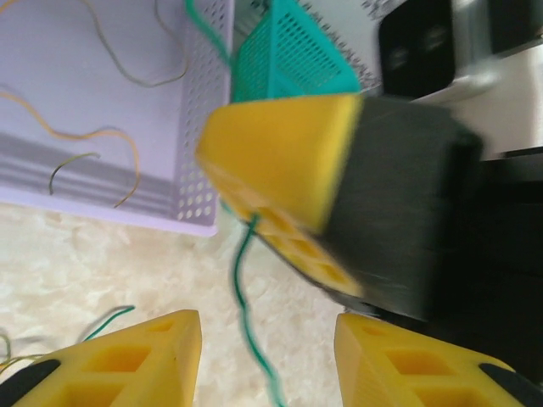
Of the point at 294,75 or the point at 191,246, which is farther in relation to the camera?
the point at 294,75

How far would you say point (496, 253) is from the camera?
0.087 meters

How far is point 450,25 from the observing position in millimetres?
120

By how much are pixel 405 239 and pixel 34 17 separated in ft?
1.266

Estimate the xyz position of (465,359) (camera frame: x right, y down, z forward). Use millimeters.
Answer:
(40, 31, 66)

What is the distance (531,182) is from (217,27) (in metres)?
0.412

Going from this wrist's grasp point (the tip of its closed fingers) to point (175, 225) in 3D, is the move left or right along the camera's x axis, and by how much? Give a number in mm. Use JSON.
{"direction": "left", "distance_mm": 82}

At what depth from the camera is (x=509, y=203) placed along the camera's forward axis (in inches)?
3.62

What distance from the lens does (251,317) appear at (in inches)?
18.55

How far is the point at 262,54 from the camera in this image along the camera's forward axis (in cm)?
44.9

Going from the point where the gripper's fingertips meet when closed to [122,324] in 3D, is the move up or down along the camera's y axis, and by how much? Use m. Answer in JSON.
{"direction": "down", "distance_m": 0.084}

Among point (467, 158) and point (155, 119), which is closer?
point (467, 158)

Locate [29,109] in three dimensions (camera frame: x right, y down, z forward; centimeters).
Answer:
(-21.2, -8.6, 29.5)

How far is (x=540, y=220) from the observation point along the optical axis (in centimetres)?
8.3

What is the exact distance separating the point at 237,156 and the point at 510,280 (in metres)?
0.074

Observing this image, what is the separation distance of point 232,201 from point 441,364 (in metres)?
0.065

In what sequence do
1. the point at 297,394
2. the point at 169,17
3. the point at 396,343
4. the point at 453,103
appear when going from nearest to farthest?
1. the point at 396,343
2. the point at 453,103
3. the point at 169,17
4. the point at 297,394

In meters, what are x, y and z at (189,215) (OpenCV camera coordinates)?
(-0.084, 0.010, 0.368)

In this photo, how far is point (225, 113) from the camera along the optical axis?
8.7cm

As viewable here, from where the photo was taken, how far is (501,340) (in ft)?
0.256

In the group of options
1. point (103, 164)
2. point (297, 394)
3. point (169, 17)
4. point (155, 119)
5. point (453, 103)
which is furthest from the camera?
point (297, 394)

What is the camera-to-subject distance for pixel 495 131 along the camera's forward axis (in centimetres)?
12.0

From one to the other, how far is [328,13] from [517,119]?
0.523 metres

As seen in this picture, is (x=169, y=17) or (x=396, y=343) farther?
(x=169, y=17)

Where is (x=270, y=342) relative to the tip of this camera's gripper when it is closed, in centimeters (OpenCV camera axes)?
(0.6, 16.8, 39.9)

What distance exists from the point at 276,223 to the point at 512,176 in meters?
0.070

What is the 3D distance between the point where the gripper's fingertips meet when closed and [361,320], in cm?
2.6
